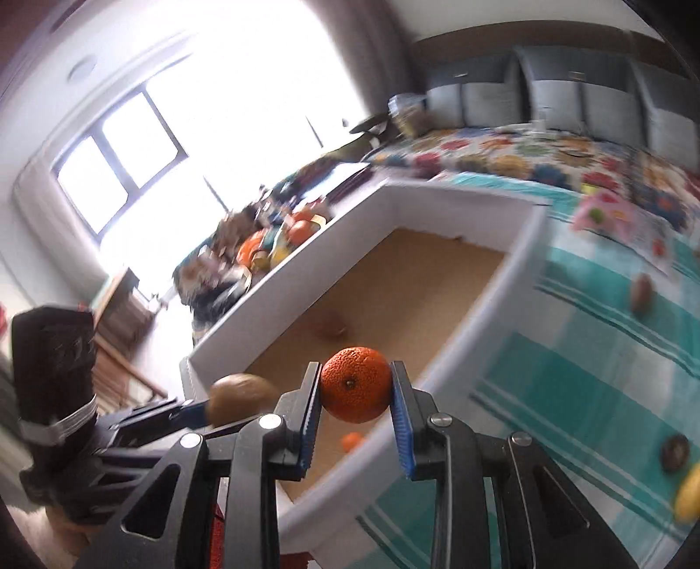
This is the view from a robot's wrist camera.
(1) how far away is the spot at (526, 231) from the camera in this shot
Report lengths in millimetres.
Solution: Roughly 238 mm.
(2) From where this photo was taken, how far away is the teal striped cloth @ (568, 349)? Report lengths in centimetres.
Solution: Estimated at 22.7 cm.
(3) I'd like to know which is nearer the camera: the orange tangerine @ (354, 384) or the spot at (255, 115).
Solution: The orange tangerine @ (354, 384) sits closer.
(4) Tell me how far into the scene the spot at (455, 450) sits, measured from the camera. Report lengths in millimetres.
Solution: Roughly 61 mm.
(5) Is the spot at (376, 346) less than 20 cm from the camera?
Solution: no
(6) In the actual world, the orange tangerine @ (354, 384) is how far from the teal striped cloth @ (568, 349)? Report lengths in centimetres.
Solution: Approximately 27.2 cm.
